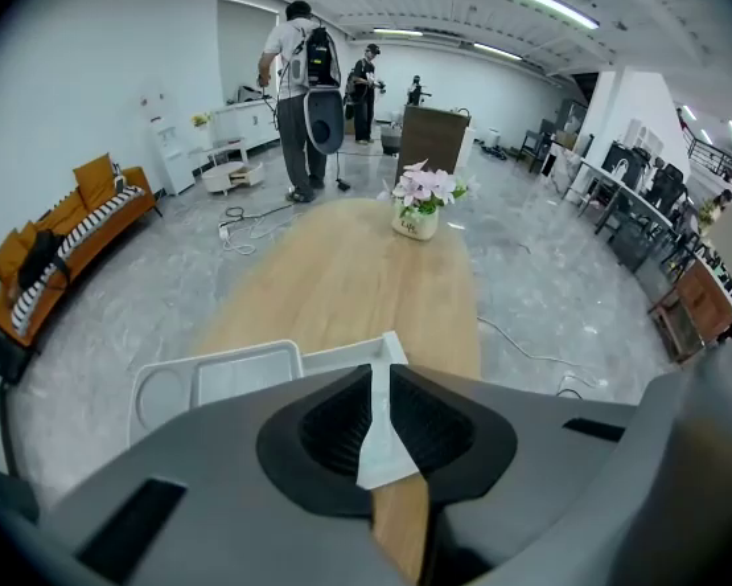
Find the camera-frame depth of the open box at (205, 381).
around 21.4cm

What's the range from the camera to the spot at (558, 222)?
around 172.6cm

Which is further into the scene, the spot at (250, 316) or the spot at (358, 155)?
the spot at (358, 155)

